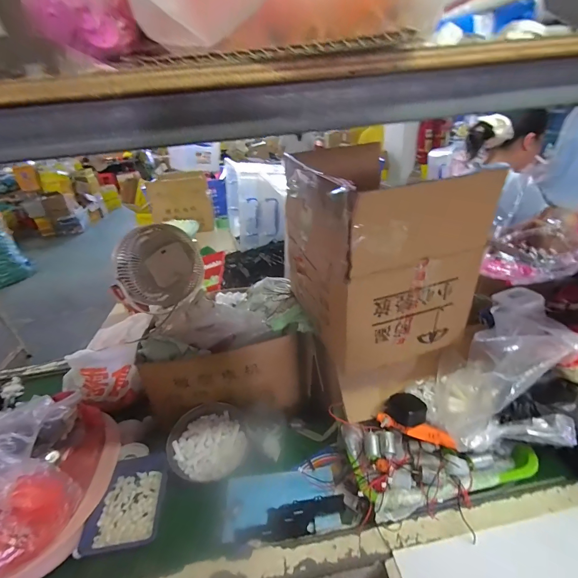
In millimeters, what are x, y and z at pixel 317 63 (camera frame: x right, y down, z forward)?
(13, -105, 148)

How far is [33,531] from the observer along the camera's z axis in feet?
1.249

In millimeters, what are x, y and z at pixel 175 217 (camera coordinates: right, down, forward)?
(-552, -348, 1545)

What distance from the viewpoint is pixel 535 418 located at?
1.362 ft

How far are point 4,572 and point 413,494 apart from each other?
502 millimetres

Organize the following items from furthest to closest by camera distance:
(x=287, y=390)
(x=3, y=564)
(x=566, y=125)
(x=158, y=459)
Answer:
(x=566, y=125) → (x=287, y=390) → (x=158, y=459) → (x=3, y=564)

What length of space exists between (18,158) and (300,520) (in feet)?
1.758

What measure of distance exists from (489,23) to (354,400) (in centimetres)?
46.6

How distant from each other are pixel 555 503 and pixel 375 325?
1.174 ft

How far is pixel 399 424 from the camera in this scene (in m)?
0.490

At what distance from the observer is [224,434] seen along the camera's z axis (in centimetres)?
56.9

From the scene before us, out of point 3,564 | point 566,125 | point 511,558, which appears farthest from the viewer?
point 566,125

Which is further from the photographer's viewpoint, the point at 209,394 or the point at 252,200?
the point at 252,200

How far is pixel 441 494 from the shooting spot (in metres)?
0.434

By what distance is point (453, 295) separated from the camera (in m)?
0.463

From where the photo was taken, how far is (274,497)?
1.616ft

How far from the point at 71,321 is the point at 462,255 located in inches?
87.17

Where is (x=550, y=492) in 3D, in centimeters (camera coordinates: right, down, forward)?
(38.2, 29.8, 46.6)

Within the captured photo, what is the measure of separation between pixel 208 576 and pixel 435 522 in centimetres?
31.6

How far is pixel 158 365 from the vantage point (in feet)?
1.865

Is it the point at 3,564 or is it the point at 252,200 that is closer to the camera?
the point at 3,564

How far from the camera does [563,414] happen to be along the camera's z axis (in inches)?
15.99

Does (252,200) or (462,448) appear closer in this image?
(462,448)
